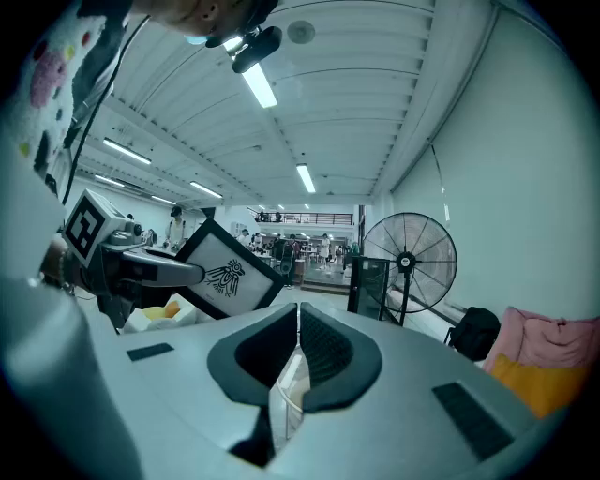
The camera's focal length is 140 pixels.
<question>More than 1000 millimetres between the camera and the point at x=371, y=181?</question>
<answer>Yes.</answer>
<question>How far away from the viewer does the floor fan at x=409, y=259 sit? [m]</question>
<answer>0.944 metres.</answer>
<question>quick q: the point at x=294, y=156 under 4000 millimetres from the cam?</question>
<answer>Yes.</answer>
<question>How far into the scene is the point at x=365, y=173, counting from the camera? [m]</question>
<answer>2.929 metres.</answer>
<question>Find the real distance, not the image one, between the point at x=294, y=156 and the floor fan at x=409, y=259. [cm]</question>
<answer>257.9 centimetres.</answer>
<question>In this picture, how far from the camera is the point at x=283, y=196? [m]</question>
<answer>4.555 metres.</answer>
